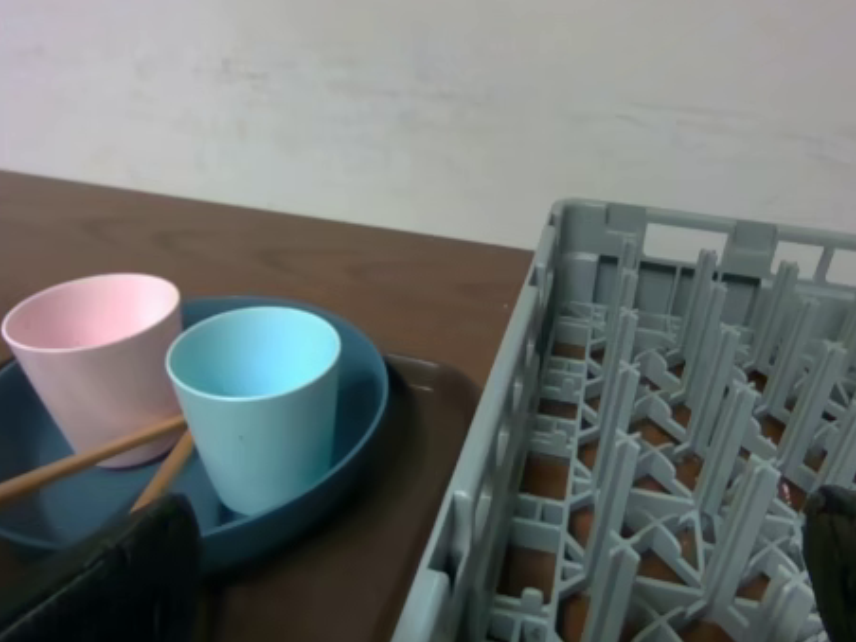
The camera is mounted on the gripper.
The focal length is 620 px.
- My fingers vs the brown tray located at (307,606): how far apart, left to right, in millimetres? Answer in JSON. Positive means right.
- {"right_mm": -80}
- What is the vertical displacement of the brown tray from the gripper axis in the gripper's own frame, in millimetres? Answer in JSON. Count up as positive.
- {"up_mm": -154}
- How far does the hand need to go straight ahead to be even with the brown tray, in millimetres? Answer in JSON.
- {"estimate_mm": 119}
